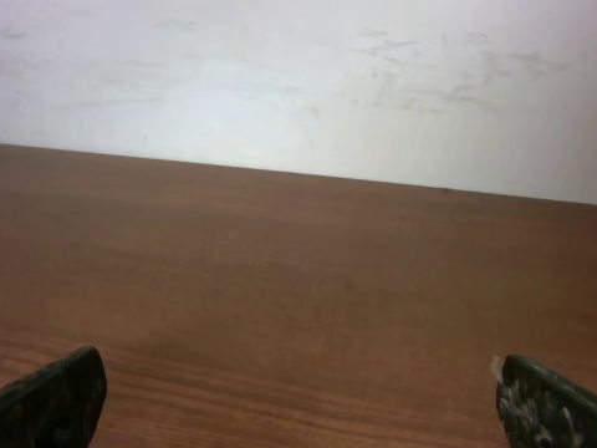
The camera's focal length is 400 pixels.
* **the spot at (535,284) camera depth:** 16 in
* **the spot at (199,371) vs the spot at (336,30) farther:** The spot at (336,30)
* **depth order the spot at (44,158) vs the spot at (356,312) - farther:** The spot at (44,158)
* **more distant of the spot at (521,187) / the spot at (260,283):** The spot at (521,187)
* **line length the spot at (44,158) to the spot at (199,371):** 20 in
